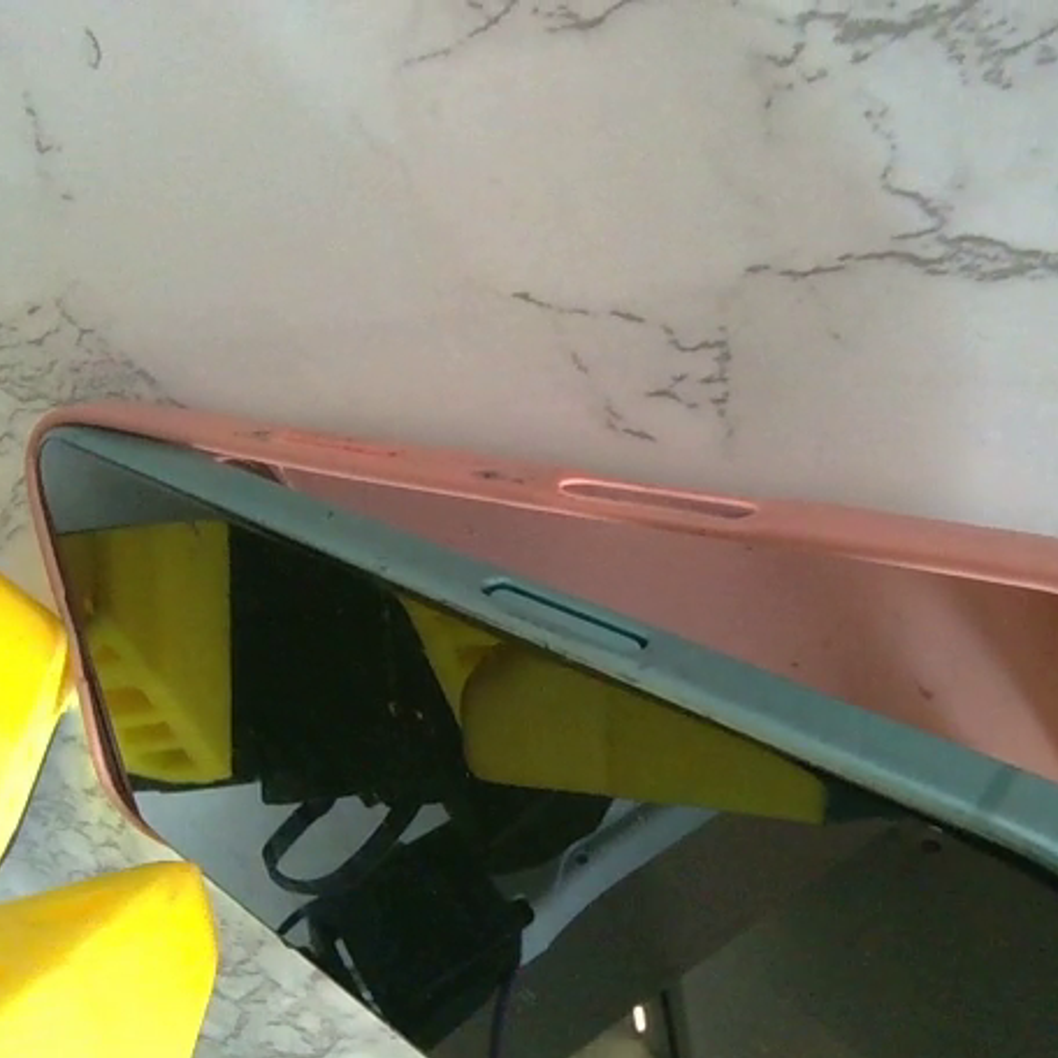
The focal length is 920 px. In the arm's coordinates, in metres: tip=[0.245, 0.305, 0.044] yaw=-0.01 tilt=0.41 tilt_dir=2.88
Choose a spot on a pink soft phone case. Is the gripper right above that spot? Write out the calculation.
Pink soft phone case: at (1026, 648)
Going straight down, the gripper lands at: (589, 916)
Gap right in the image ~ 0.038 m
Gap up in the image ~ 0.025 m
Image right, in the arm's axes = (cos(yaw), sin(yaw)) = (cos(-0.01), sin(-0.01)) = (1.000, -0.010)
Image up, in the arm's axes = (-sin(yaw), cos(yaw)) = (0.010, 1.000)
Move = gap right * image right + gap up * image up = 0.038 * (1.000, -0.010) + 0.025 * (0.010, 1.000) = (0.038, 0.025) m
Target = tip + move = (0.245, 0.305) + (0.038, 0.025) = (0.283, 0.330) m
Distance to move = sqrt(0.038**2 + 0.025**2) = 0.045 m
Lined up (within 0.02 m)? 0.045 >= 0.02, so no
